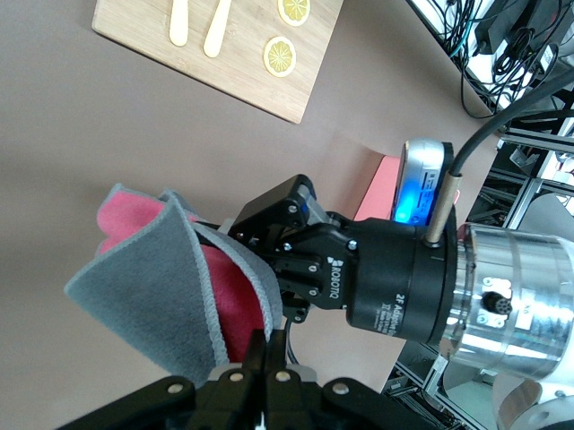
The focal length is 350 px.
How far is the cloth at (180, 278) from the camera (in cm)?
18.0
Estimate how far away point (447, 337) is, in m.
0.22
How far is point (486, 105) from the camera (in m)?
1.08
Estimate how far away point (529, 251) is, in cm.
20.7
